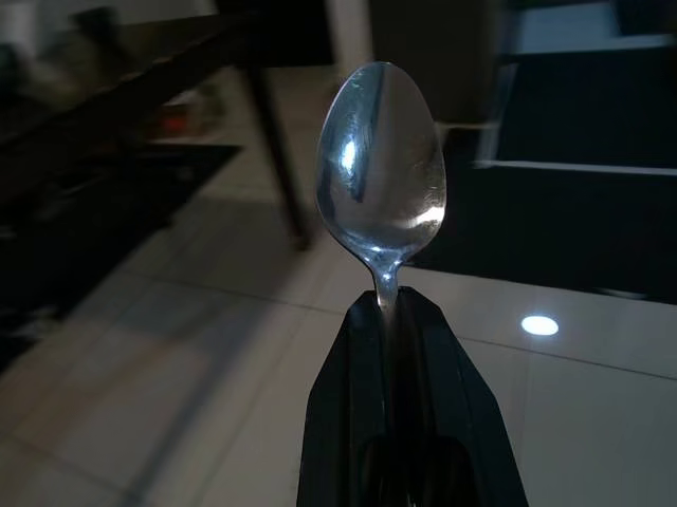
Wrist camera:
[INFO] the point at 43,468 distance to camera (m): 0.905
[INFO] depth to the spoon at 381,187 (m): 0.120
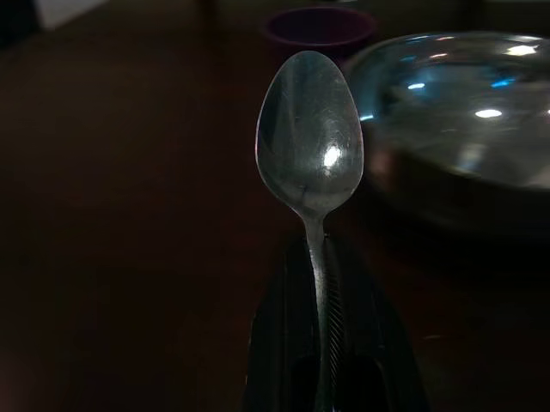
[INFO] the metal spoon at 308,130 distance to camera (m): 0.127
[INFO] depth to the point at 343,301 (m): 0.073
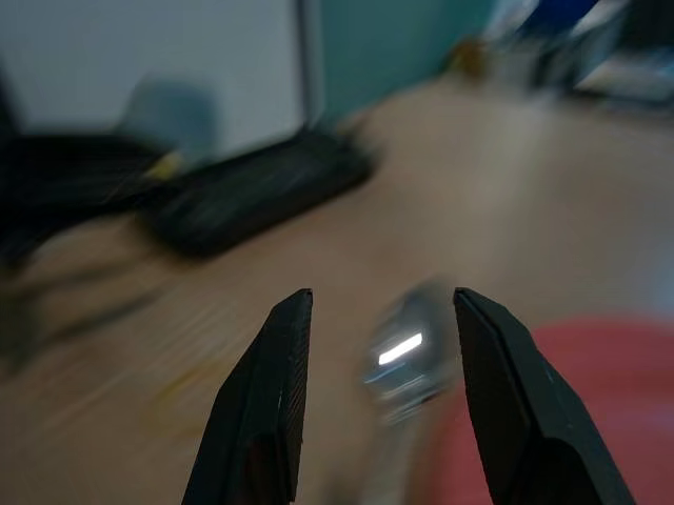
[INFO] the point at 220,395 distance to camera (m): 0.072
[INFO] depth to the point at 522,484 (m): 0.066
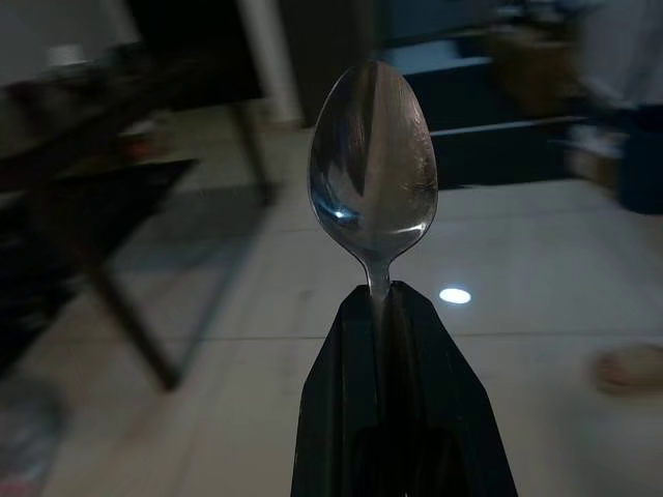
[INFO] the point at 593,403 distance to camera (m): 0.852
[INFO] depth to the spoon at 373,167 (m): 0.116
